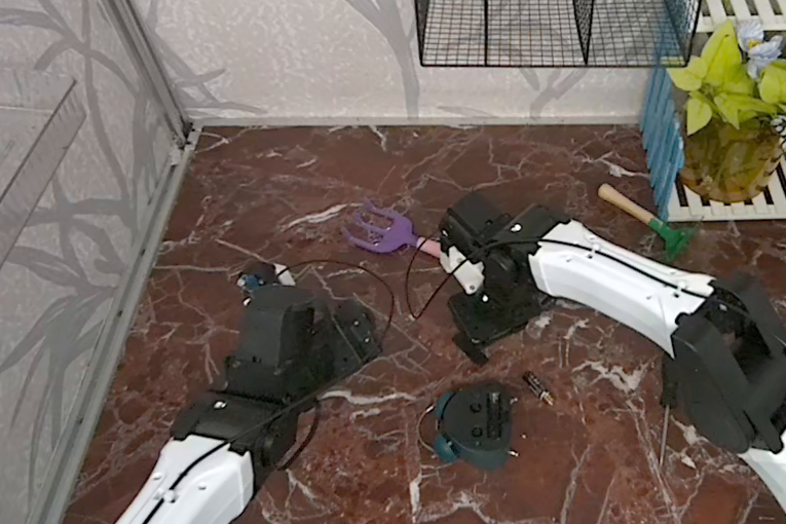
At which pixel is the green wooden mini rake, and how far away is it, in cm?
(673, 239), 108.8 cm
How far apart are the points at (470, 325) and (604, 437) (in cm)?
21.3
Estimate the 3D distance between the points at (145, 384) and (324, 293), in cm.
24.3
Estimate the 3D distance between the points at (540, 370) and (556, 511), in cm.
17.2
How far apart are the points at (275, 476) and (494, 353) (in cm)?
29.6
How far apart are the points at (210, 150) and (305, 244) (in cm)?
26.0
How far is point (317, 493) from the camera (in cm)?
86.3
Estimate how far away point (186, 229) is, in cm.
109.9
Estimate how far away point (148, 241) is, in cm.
114.3
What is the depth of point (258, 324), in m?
0.636
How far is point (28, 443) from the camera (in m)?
0.902
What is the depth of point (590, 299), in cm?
69.4
